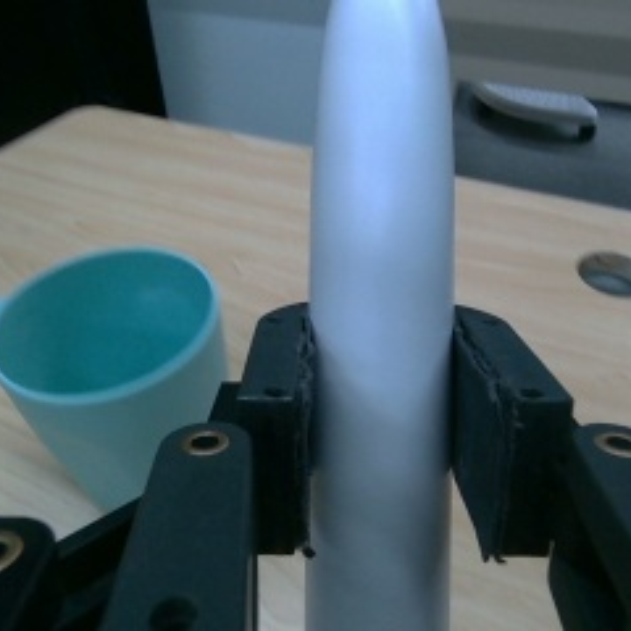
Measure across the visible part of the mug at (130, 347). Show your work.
True size ≈ 8.3 cm
Edges: (29, 422), (213, 286)
Size in the image = sqrt((213 - 29)^2 + (422 - 286)^2) = 229 px
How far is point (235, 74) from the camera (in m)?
1.232
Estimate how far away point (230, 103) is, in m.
1.285
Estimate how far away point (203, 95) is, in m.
1.301
